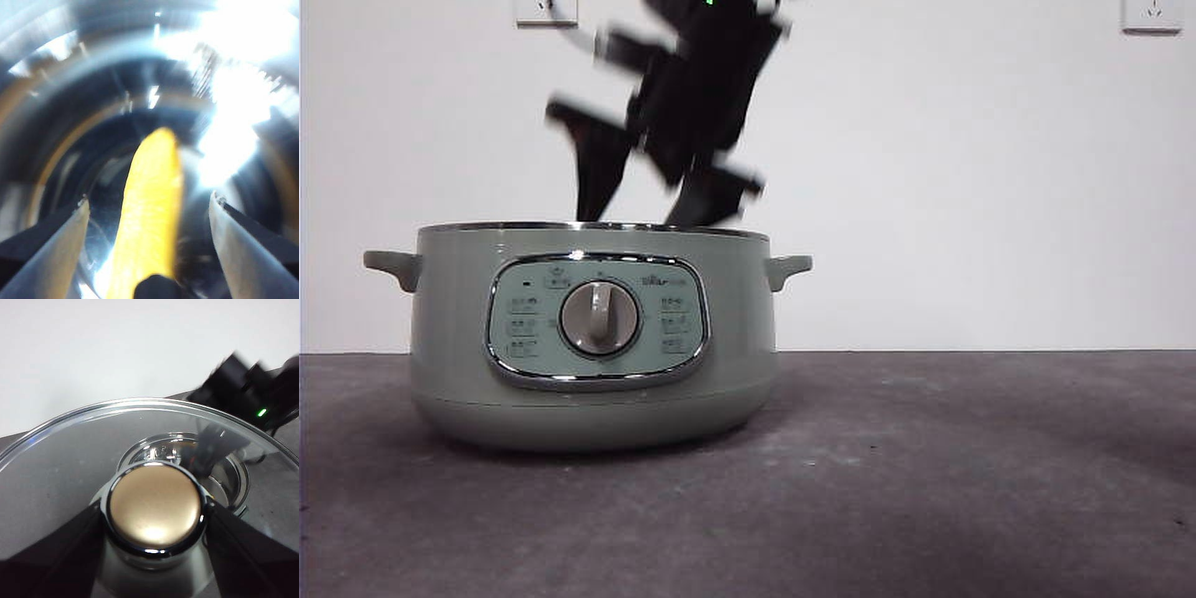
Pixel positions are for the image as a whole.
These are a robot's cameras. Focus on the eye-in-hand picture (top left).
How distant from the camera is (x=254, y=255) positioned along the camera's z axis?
0.078m

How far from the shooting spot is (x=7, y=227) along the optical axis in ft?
0.607

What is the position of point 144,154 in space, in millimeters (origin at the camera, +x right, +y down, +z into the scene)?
(-3, 3, 181)

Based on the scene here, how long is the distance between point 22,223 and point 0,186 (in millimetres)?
29

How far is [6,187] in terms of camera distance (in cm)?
19.2

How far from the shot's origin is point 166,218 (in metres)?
0.168

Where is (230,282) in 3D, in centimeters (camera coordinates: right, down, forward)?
(2.7, 4.4, 9.3)

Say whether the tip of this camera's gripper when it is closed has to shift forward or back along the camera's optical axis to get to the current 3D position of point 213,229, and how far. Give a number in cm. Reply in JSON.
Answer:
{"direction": "back", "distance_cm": 1.8}

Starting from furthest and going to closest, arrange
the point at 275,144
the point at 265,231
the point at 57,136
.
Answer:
1. the point at 57,136
2. the point at 275,144
3. the point at 265,231

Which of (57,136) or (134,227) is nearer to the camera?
(134,227)

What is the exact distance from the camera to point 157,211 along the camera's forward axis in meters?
0.169

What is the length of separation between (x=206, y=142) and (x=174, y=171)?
4.4 cm

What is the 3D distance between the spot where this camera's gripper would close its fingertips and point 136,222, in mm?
47

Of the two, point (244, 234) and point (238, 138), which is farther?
point (238, 138)

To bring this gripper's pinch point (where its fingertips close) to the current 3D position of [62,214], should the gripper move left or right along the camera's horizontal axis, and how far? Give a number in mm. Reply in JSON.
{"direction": "left", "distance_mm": 32}

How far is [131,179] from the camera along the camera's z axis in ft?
0.593

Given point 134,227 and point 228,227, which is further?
point 134,227

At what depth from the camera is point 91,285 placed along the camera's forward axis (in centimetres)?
20.3

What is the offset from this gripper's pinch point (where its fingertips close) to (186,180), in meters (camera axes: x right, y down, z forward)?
(0.025, -0.006, 0.088)

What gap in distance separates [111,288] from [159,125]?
0.115 metres

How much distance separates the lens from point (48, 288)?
0.244 feet

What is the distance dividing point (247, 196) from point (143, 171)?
0.077m

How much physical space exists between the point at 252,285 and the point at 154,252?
0.285 feet

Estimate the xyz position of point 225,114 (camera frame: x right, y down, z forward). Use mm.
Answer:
(54, -25, 197)

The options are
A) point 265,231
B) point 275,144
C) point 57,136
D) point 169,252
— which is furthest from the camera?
point 57,136

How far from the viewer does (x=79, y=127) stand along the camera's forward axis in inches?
8.36

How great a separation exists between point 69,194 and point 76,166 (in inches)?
0.86
